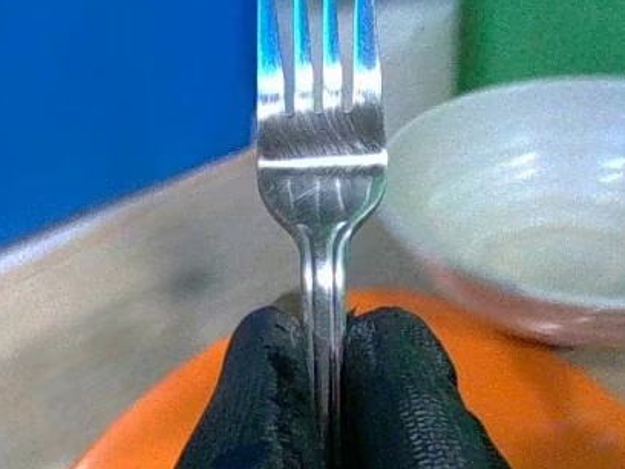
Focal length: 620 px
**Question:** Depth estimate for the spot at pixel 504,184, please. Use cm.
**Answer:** About 29.2 centimeters

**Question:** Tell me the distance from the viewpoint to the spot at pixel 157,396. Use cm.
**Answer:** About 23.5 centimeters

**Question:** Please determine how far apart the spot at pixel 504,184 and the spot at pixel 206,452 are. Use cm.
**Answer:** About 25.3 centimeters

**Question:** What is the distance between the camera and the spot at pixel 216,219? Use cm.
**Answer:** About 35.9 centimeters

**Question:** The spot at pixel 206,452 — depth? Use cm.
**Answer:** About 6.4 centimeters

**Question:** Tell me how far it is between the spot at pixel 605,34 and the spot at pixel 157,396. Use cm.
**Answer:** About 25.2 centimeters

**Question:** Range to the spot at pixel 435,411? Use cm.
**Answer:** About 6.9 centimeters

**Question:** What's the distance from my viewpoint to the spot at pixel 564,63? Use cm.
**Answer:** About 31.4 centimeters

